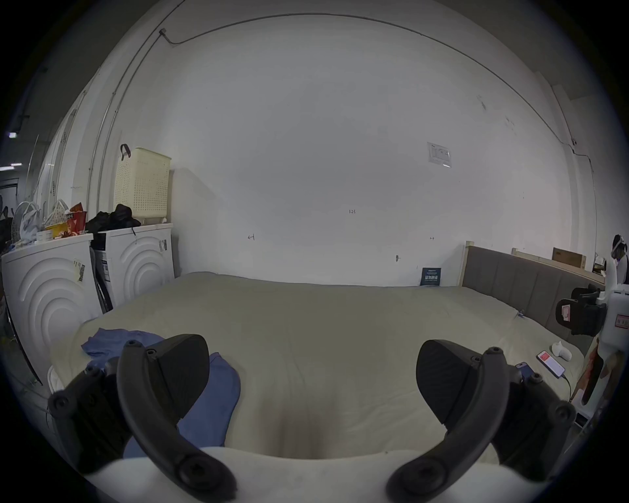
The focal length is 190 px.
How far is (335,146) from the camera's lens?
1071mm

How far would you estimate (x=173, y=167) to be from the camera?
107.9 cm

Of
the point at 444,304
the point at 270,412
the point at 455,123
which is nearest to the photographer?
the point at 270,412

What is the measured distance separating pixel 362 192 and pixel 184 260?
1.386 m

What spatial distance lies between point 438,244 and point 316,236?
35.36 inches

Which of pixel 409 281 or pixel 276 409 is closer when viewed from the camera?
pixel 276 409

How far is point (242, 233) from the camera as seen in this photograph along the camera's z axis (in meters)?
1.168

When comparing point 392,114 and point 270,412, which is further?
point 392,114

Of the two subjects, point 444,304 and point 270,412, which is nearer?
point 270,412

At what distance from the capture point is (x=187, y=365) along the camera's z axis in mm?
62

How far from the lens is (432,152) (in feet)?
3.480

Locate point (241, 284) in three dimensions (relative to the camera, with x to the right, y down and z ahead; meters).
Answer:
(-0.430, 0.188, 1.024)

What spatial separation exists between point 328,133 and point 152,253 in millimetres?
1361

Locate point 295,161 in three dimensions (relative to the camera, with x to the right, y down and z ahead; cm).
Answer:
(-12.7, -58.0, 108.8)

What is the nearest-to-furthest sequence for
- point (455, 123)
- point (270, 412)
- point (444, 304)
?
point (270, 412), point (444, 304), point (455, 123)

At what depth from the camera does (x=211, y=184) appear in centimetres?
111.1

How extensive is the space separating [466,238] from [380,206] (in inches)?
31.40

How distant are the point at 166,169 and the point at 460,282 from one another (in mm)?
2371

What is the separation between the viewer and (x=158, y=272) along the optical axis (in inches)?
36.11

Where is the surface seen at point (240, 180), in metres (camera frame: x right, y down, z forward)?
(-0.491, -0.472, 1.109)

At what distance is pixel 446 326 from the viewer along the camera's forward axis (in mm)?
607

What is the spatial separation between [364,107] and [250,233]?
3.904ft

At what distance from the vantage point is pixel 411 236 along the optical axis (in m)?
1.163
